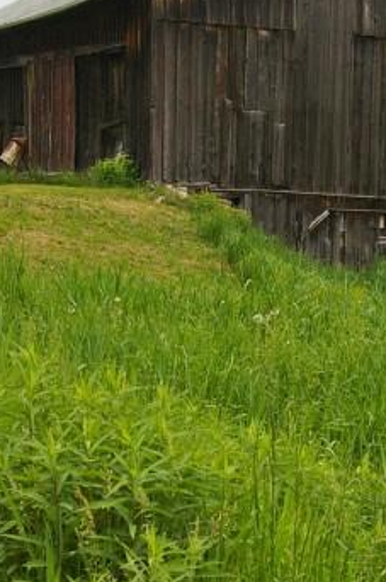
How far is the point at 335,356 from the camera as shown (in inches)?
278

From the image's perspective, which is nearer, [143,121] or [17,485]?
[17,485]

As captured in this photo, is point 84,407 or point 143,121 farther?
point 143,121

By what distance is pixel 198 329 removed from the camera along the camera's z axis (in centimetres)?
695

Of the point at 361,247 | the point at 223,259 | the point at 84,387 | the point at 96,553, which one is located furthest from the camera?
the point at 361,247

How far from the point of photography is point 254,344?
6841 millimetres

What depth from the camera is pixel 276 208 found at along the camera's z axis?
20.8 meters

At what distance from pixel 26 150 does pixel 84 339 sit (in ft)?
63.7

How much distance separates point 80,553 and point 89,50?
1931cm

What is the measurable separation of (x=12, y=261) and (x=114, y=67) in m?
14.1

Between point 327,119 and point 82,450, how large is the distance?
17.7 metres

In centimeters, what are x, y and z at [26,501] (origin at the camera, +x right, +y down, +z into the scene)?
(-51, 64, 375)

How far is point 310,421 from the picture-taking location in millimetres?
6026

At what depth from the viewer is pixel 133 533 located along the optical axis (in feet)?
11.4

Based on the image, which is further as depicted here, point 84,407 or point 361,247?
point 361,247

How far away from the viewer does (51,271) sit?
873 cm

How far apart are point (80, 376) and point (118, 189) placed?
14284 mm

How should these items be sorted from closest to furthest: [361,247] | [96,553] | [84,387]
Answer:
[96,553] < [84,387] < [361,247]

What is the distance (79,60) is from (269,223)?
16.5ft

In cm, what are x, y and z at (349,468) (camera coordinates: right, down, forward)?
(73, 82, 566)

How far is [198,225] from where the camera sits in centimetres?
1566

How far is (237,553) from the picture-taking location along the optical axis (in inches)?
144

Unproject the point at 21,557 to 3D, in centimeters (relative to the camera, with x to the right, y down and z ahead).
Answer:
(-53, 82, 377)
